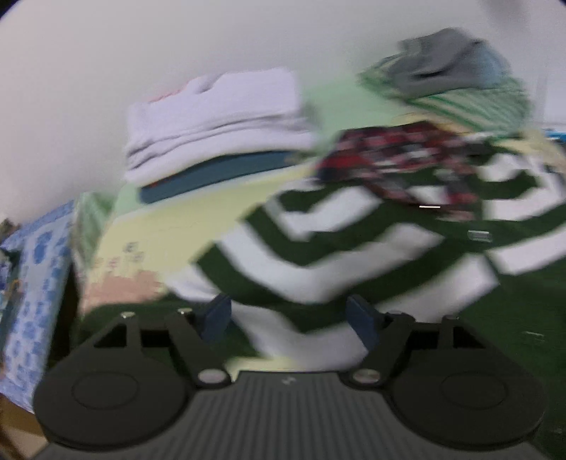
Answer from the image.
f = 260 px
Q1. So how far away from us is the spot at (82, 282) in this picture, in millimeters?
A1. I'd say 365mm.

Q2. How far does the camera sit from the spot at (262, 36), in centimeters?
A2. The spot at (262, 36) sits about 37.3cm away.

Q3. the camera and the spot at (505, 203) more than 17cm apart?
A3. yes

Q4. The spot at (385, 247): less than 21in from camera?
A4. yes

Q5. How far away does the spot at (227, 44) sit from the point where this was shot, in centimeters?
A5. Approximately 37.2cm.

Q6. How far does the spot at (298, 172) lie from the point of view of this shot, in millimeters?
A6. It's 317mm away.

